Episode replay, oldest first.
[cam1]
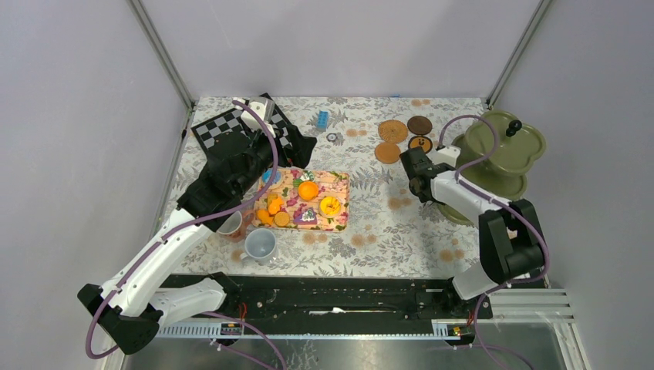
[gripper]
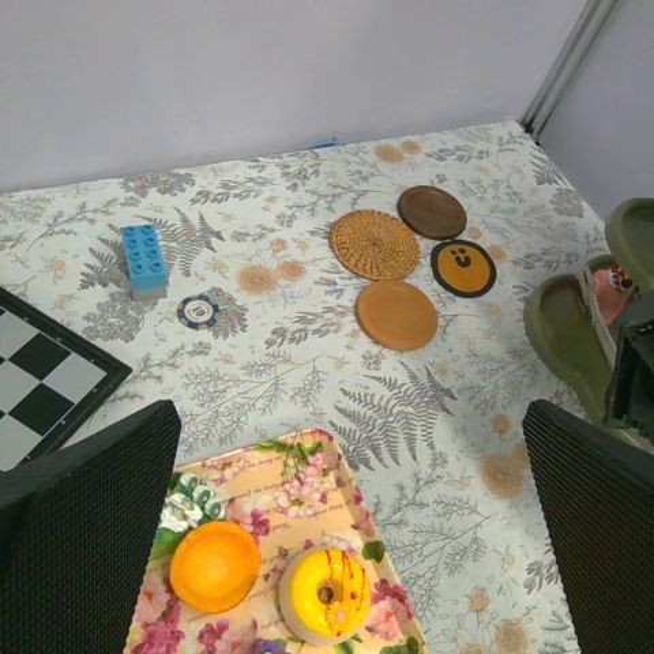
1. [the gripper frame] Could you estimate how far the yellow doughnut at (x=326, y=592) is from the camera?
448mm
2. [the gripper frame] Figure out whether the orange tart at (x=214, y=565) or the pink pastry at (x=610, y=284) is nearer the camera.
the orange tart
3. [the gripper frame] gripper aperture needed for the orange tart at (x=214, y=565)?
61mm
